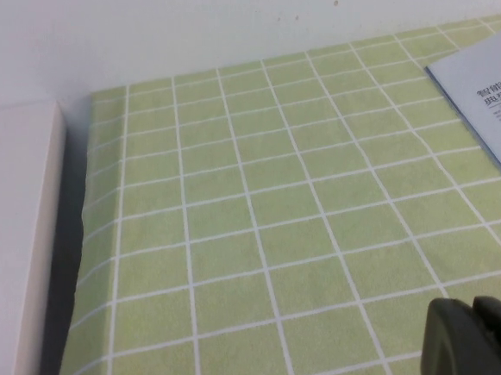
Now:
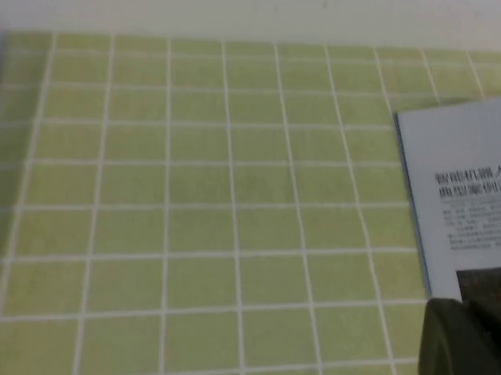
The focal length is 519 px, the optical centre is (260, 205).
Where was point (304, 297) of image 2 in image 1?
[382, 197]
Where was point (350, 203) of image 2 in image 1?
[403, 130]
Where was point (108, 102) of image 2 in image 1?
[177, 114]
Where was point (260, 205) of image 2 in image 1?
[322, 147]
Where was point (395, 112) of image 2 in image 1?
[425, 66]
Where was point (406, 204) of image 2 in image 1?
[458, 120]
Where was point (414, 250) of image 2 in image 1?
[477, 147]
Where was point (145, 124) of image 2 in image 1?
[210, 120]
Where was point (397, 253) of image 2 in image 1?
[460, 152]
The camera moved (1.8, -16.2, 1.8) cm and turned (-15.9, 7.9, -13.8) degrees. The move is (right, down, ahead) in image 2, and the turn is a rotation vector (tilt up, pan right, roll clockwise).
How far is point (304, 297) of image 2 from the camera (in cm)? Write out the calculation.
In image 1: (382, 197)
Lens distortion: small
Without the rotation = (382, 197) rotated by (15.9, -7.9, 13.8) degrees = (328, 73)
Parallax in y = 73 - 297 = -224 px
Pixels from centre = 73 - 205 = -132 px
Depth = (focal length · move down - pixels from centre · move ahead) / parallax = (519 · (-16.2) - (-132) · 1.8) / (-224) = (-8407.8 - (-237.6)) / (-224) = -8170.2 / (-224) = 36.5 cm
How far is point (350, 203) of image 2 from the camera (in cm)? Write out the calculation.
In image 1: (403, 130)
Lens distortion: small
Without the rotation = (403, 130) rotated by (15.9, -7.9, 13.8) degrees = (368, 10)
Parallax in y = 10 - 203 = -193 px
Pixels from centre = 10 - 205 = -195 px
Depth = (focal length · move down - pixels from centre · move ahead) / parallax = (519 · (-16.2) - (-195) · 1.8) / (-193) = (-8407.8 - (-351)) / (-193) = -8056.8 / (-193) = 41.7 cm
